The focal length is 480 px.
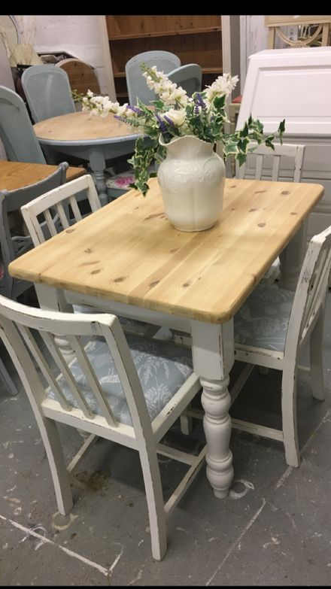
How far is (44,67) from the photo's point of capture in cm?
330

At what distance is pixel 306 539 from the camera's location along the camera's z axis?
131 centimetres

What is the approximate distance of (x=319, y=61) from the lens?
2.07 meters

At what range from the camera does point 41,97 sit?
3340 millimetres

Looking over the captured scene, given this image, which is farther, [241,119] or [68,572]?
[241,119]

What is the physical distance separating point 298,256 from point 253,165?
67 cm

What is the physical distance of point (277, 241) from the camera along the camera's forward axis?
51.0 inches

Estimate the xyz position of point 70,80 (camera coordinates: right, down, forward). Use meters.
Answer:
(-0.81, -1.83, 4.10)

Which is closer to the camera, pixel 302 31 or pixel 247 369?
pixel 247 369

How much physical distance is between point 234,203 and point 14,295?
910mm

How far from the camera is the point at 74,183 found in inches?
64.5

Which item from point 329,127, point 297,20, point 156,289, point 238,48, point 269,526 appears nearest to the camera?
point 156,289

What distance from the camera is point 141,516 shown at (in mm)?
1419

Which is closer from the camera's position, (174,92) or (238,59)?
(174,92)

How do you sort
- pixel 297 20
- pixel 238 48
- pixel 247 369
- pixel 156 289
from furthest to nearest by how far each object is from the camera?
1. pixel 238 48
2. pixel 297 20
3. pixel 247 369
4. pixel 156 289

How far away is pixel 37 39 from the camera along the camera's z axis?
4.47 meters

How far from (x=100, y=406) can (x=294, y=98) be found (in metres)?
1.69

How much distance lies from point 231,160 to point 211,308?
6.95 ft

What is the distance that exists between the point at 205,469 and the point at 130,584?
426 millimetres

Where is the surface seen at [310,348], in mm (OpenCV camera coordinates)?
(501, 187, 1657)

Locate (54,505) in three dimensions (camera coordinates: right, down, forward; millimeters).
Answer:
(-346, 659, 1479)

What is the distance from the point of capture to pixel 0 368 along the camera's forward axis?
1.89 meters

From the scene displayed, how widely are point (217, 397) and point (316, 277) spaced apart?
1.31 feet
